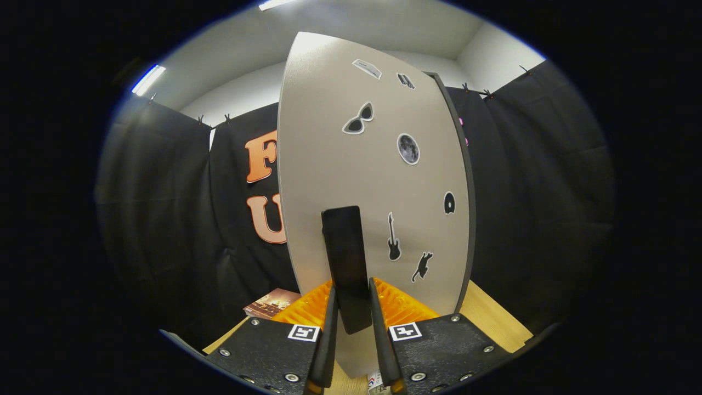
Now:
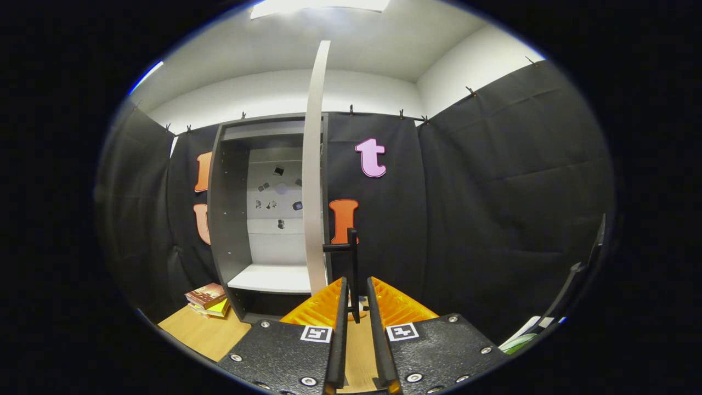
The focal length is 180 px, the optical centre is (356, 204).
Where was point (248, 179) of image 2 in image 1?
hidden
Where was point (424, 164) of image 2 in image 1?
[501, 138]
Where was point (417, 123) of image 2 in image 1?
[482, 96]
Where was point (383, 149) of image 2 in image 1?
[461, 121]
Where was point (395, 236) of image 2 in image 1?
[485, 216]
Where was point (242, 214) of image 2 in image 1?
hidden
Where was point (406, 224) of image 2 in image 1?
[494, 202]
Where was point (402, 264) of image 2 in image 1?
[490, 248]
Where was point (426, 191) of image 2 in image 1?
[508, 167]
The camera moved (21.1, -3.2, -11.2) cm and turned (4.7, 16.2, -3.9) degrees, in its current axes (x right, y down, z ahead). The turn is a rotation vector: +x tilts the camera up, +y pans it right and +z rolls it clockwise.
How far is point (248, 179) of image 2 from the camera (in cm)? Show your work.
In image 1: hidden, so can't triangulate
Depth ≈ 71.6 cm
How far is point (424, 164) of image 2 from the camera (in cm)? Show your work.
In image 1: (501, 138)
Lens distortion: too large to triangulate
Depth ≈ 115.7 cm
